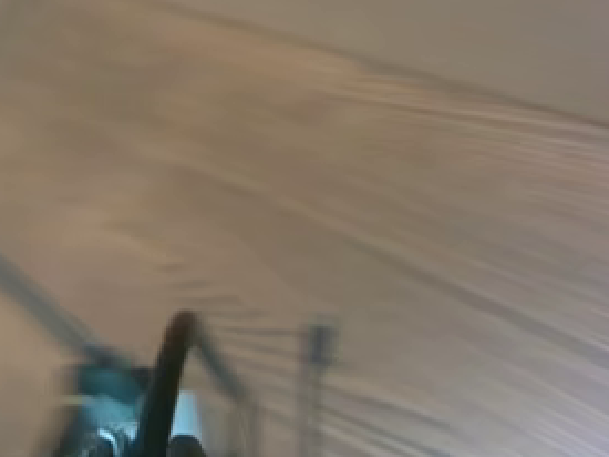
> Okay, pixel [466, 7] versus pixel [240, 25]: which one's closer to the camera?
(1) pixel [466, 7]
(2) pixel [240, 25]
1
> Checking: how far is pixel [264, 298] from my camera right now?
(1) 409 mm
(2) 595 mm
2
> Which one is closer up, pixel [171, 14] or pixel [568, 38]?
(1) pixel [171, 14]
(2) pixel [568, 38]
2
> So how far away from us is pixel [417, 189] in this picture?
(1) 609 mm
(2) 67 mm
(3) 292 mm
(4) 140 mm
1
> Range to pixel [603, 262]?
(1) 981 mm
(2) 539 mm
2
